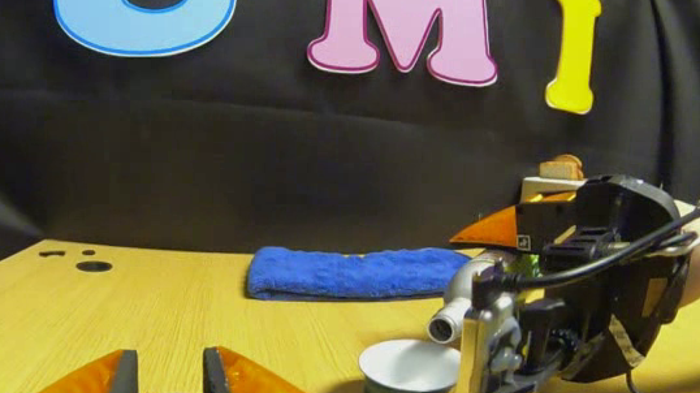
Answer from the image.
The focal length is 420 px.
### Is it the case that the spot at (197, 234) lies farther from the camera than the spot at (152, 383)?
Yes

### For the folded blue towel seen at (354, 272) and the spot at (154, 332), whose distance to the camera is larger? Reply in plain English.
Out of the folded blue towel seen at (354, 272) and the spot at (154, 332), the one further from the camera is the folded blue towel seen at (354, 272).

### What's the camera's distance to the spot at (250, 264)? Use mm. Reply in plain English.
Relative to the camera, the spot at (250, 264) sits at a depth of 596 mm.

